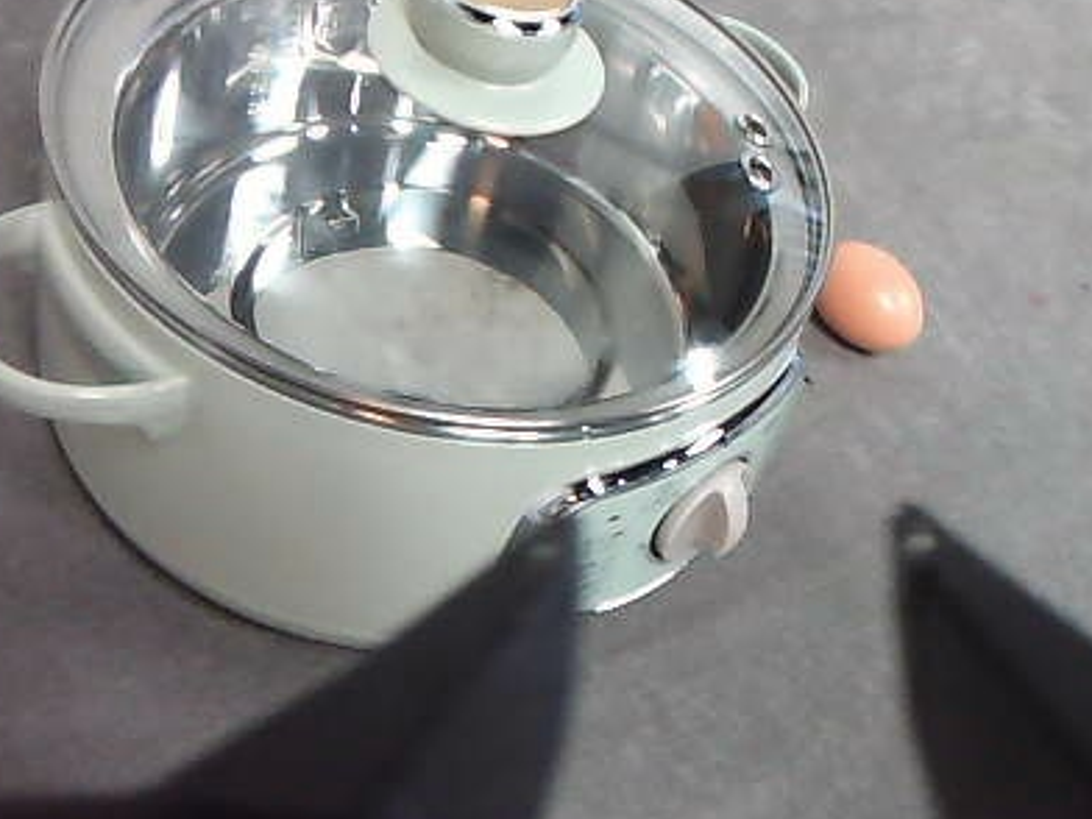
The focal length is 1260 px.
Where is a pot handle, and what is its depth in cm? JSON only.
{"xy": [149, 405], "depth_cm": 31.8}
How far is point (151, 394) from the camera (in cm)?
31.5
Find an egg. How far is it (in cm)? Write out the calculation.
Location: (873, 305)
Opposite edges: (856, 347), (893, 254)
Span in pixels = sqrt((893 - 856)**2 + (347 - 254)**2) = 100 px
Actual span ~ 4.6 cm
Depth = focal length * actual span / span in pixels = 1260 * 4.6 / 100 = 58.0 cm
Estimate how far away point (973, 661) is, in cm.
10.0
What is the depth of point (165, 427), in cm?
32.8
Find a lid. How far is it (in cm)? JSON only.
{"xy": [427, 165], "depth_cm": 48.7}
